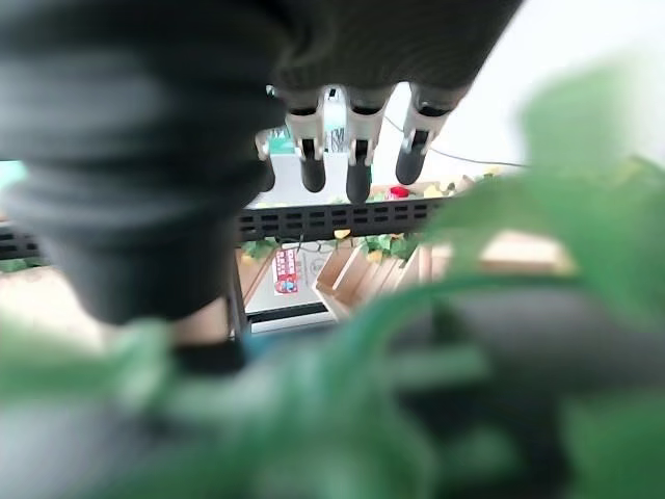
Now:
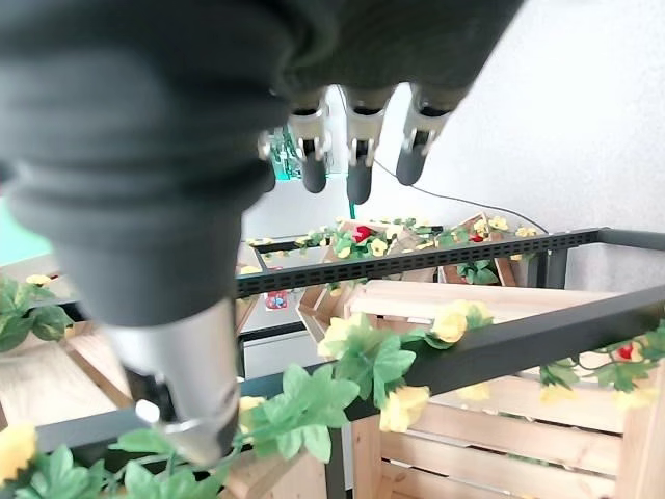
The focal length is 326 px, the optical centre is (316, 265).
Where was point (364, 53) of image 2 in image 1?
on the gripper
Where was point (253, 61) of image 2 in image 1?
on the gripper
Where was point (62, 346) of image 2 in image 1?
hidden
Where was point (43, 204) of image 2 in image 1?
on the gripper
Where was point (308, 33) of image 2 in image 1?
on the gripper
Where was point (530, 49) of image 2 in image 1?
out of view
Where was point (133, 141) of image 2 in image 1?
on the gripper
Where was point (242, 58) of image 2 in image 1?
on the gripper
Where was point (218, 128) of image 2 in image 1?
on the gripper
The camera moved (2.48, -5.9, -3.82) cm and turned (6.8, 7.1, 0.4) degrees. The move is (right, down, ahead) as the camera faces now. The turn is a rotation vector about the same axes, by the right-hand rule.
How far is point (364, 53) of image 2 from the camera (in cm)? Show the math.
In image 1: it moves with the camera, so can't triangulate
Depth by eye ≈ 7.5 cm
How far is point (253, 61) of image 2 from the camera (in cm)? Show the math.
In image 1: it moves with the camera, so can't triangulate
Depth by eye ≈ 5.1 cm
